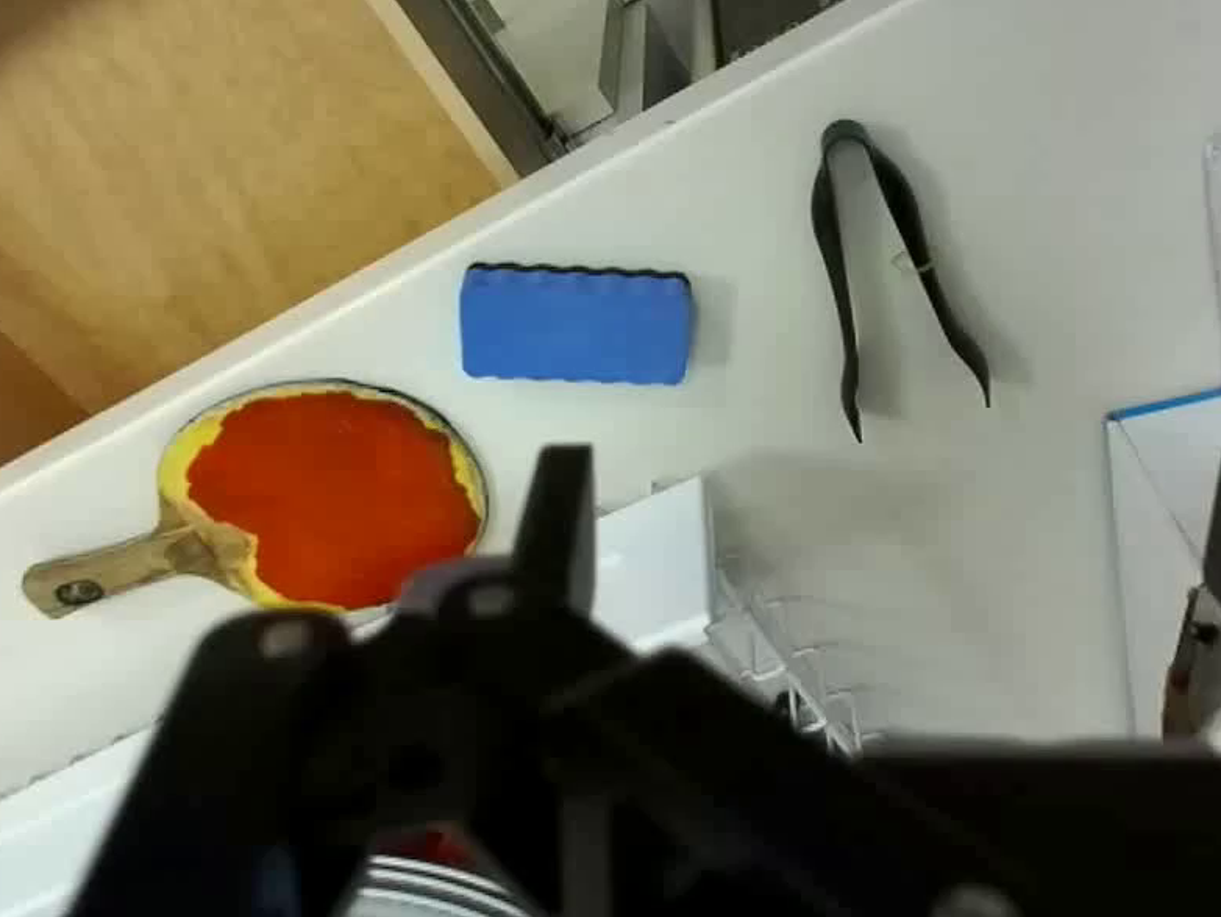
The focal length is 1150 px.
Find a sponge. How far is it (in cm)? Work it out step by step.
Location: (578, 328)
Endpoints: (458, 319), (695, 330)
Apparent size = sqrt((695 - 458)^2 + (330 - 319)^2) = 237 px
Real size ≈ 10.8 cm
Depth = focal length * real size / apparent size = 1150 * 10.8 / 237 = 52.4 cm
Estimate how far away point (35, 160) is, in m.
0.666
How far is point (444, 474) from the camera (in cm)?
58.9
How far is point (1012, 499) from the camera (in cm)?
62.8
